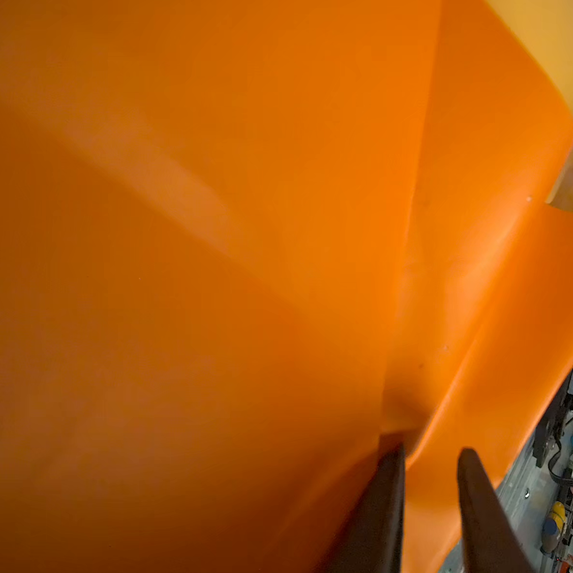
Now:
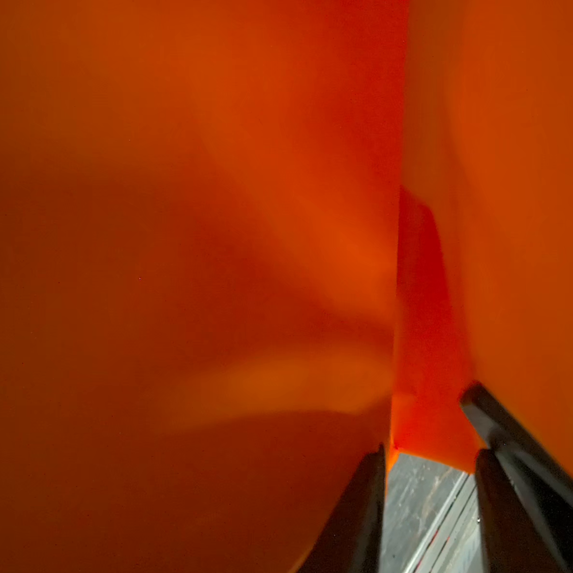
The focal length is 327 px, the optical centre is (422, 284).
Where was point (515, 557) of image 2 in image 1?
on the gripper
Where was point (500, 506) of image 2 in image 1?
on the gripper
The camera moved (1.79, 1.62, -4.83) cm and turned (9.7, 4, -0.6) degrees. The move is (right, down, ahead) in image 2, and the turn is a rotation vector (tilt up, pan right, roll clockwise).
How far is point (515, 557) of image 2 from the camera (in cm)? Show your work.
Same point in image 1: it moves with the camera, so can't triangulate
Depth ≈ 6.0 cm
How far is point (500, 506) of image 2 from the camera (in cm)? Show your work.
Same point in image 1: it moves with the camera, so can't triangulate
Depth ≈ 7.1 cm
